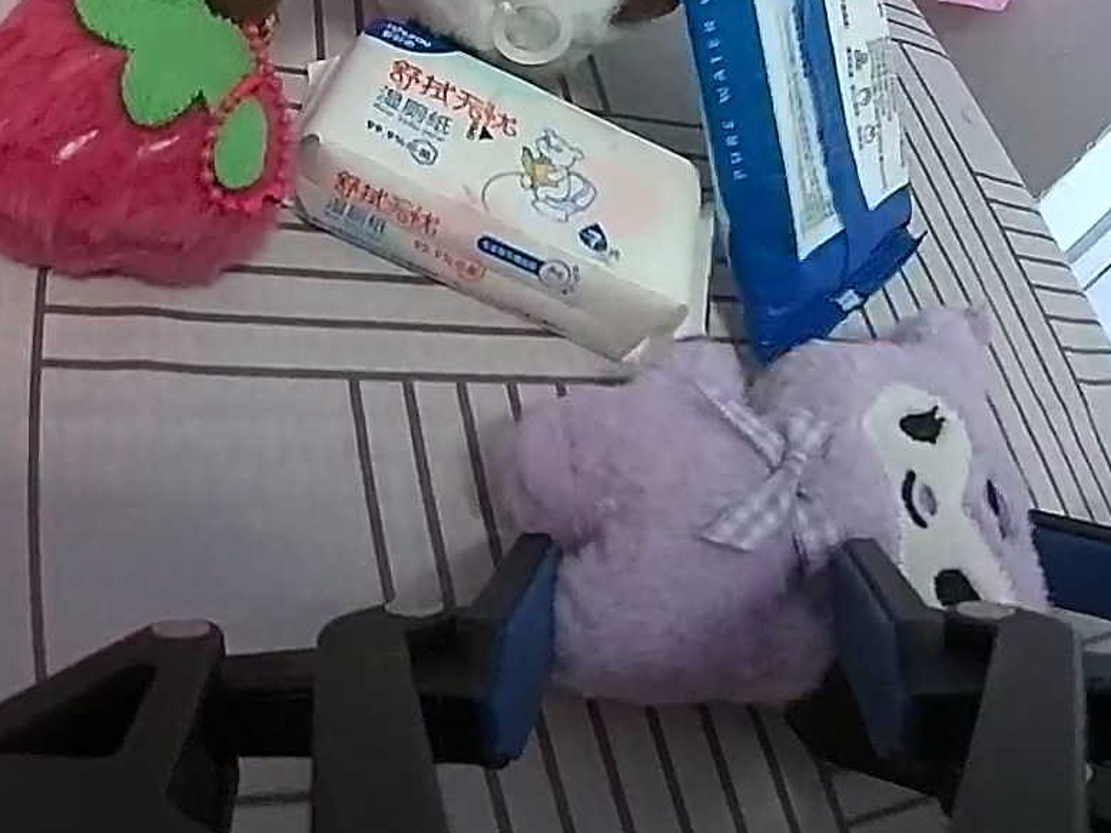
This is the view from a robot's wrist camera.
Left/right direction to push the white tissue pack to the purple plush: right.
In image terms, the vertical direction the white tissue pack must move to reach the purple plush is down.
